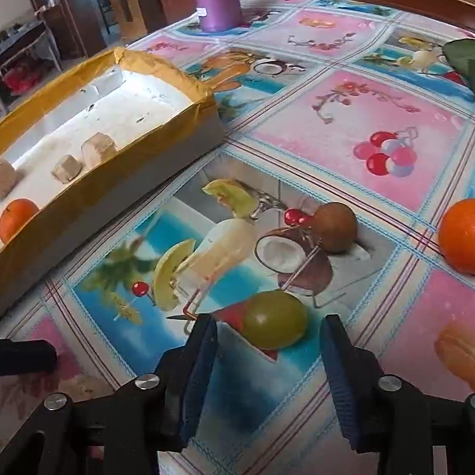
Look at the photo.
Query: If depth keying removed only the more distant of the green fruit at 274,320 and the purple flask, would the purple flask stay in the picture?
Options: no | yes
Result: no
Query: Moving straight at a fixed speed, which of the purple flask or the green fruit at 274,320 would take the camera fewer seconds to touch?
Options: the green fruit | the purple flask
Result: the green fruit
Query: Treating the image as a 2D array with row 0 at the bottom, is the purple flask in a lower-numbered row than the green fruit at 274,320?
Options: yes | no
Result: no
